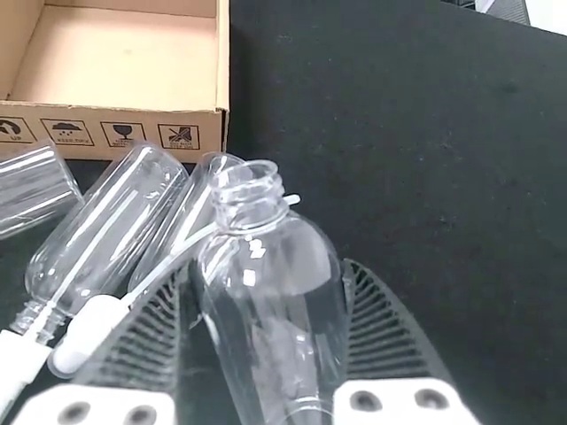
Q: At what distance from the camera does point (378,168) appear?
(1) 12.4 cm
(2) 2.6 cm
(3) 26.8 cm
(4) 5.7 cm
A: (3)
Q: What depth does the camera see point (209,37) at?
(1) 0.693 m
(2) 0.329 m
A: (2)
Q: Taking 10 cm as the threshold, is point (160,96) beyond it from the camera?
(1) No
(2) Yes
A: (2)
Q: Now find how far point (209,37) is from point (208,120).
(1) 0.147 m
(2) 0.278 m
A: (1)
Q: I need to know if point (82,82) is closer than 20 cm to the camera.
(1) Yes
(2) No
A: (2)
